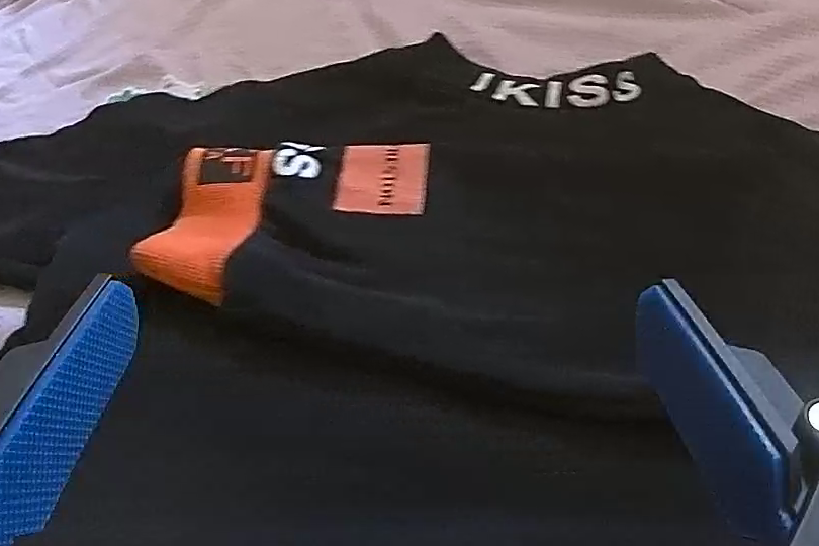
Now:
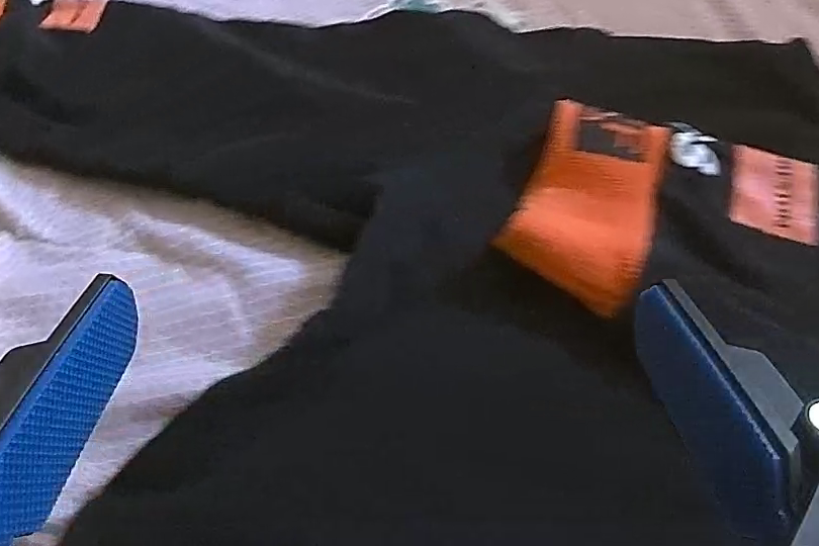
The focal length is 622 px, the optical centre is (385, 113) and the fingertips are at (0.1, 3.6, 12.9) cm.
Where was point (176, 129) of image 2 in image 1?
out of view
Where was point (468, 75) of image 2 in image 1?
[131, 146]
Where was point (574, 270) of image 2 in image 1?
[180, 275]
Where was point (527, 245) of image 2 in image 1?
[149, 263]
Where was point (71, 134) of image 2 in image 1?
out of view
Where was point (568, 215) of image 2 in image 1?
[186, 236]
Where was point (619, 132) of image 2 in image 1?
[234, 162]
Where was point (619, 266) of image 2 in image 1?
[210, 265]
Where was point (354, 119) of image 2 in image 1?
[58, 199]
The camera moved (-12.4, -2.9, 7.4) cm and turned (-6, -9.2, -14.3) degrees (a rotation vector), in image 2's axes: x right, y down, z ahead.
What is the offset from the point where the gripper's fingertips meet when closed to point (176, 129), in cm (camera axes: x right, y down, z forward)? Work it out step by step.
Match in image 1: out of view, so can't triangulate
Depth by eye ≈ 28.2 cm
Right of the camera ≈ -9.9 cm
Down from the camera ≈ 0.8 cm
Offset = (right, down, depth) − fingertips = (-9.9, 0.8, 28.2) − (0.1, 3.6, 12.9) = (-10.0, -2.8, 15.3) cm
Between the fingers? no
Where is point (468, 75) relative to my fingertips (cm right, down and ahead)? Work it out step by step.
Match in image 1: (131, 146)
Lens distortion: too large to triangulate
Depth by eye ≈ 29.2 cm
Right of the camera = (x − centre x) × depth ÷ focal length = (468 − 385) × 29.2 ÷ 622 = 3.9 cm
Down from the camera = (y − centre y) × depth ÷ focal length = (75 − 113) × 29.2 ÷ 622 = -1.8 cm
Offset = (right, down, depth) − fingertips = (3.9, -1.8, 29.2) − (0.1, 3.6, 12.9) = (3.8, -5.4, 16.3) cm
Between the fingers? no
